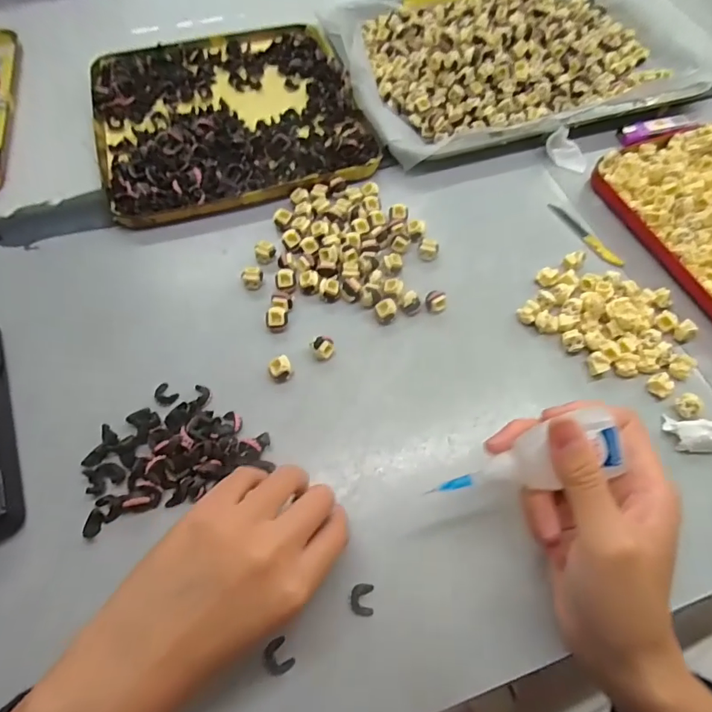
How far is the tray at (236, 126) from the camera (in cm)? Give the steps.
Opposite edges: (102, 185), (374, 132)
Real span across the view ≈ 26.5 cm
Span in the image = sqrt((374 - 102)^2 + (185 - 132)^2) = 277 px
Focal length ≈ 460 px
Distance from the camera = focal length * real span / span in the image = 460 * 26.5 / 277 = 44.0 cm
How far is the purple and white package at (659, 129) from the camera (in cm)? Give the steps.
Opposite edges: (618, 139), (688, 118)
Real span across the view ≈ 7.1 cm
Span in the image = sqrt((688 - 618)^2 + (139 - 118)^2) = 73 px
Distance from the camera = focal length * real span / span in the image = 460 * 7.1 / 73 = 44.7 cm
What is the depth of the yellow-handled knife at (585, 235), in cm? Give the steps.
Opposite edges: (550, 203), (620, 267)
Real span across the view ≈ 8.0 cm
Span in the image = sqrt((620 - 550)^2 + (267 - 203)^2) = 95 px
Distance from the camera = focal length * real span / span in the image = 460 * 8.0 / 95 = 38.7 cm
